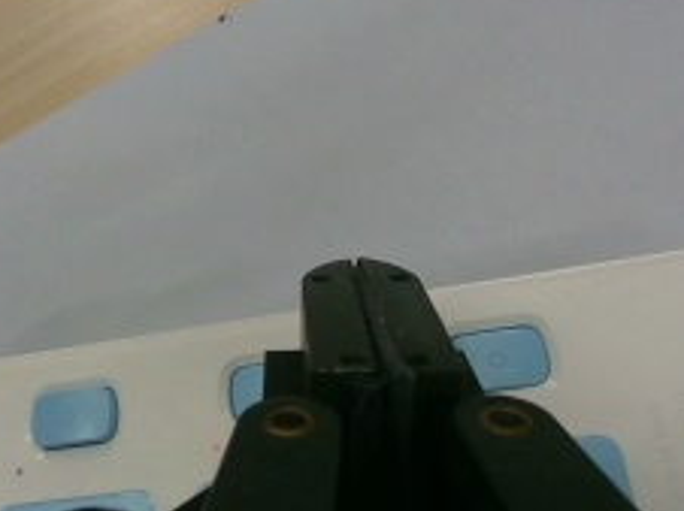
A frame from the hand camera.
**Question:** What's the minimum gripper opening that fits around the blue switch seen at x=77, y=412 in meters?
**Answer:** ~0.011 m

